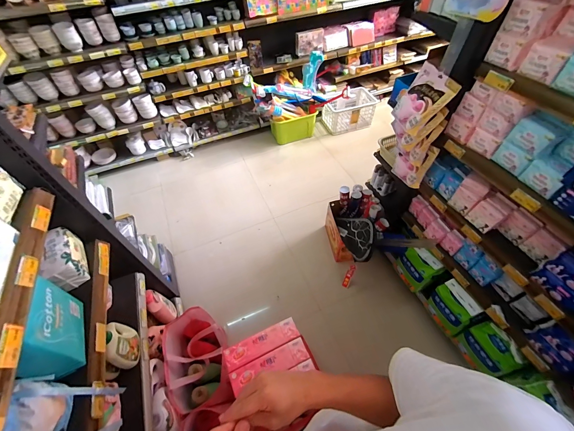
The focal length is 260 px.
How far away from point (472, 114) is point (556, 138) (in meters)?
0.249

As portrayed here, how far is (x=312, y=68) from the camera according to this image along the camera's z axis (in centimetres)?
220.7

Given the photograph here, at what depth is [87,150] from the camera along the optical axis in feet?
7.070

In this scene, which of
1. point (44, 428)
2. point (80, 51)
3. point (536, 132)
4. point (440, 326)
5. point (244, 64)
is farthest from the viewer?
point (244, 64)

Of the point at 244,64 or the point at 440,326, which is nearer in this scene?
the point at 440,326

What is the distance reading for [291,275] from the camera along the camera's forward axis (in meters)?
1.730

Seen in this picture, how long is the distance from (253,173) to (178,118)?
0.832 metres

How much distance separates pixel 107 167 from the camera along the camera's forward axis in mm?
2251

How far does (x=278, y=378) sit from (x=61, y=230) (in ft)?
3.195

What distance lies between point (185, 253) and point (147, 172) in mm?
1071

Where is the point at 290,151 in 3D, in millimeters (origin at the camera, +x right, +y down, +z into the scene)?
(37, -597, 2399)

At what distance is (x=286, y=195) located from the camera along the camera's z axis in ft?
7.350

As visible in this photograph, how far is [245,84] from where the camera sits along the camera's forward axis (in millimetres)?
2202

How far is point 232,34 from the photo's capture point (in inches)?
80.48

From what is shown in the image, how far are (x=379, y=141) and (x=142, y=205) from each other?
70.19 inches

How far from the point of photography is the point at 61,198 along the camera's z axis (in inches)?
33.57

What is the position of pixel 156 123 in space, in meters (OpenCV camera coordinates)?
(-1.123, -0.789, 2.208)

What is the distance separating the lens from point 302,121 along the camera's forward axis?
234.6cm

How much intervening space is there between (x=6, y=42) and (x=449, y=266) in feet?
9.398

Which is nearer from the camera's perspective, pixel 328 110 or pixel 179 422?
pixel 179 422

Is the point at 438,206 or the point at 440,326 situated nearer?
the point at 438,206

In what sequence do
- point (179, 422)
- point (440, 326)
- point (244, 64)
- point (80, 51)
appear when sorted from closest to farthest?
point (179, 422)
point (440, 326)
point (80, 51)
point (244, 64)

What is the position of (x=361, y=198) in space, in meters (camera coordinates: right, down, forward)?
(0.466, -0.107, 1.602)
